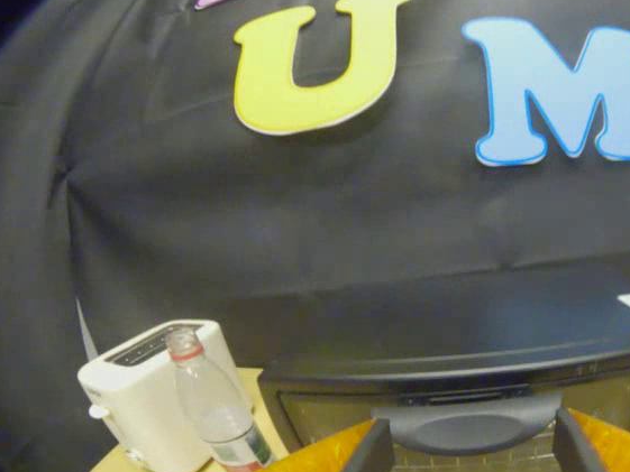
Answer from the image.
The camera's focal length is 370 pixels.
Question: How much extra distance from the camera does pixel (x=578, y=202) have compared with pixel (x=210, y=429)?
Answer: 17.5 cm

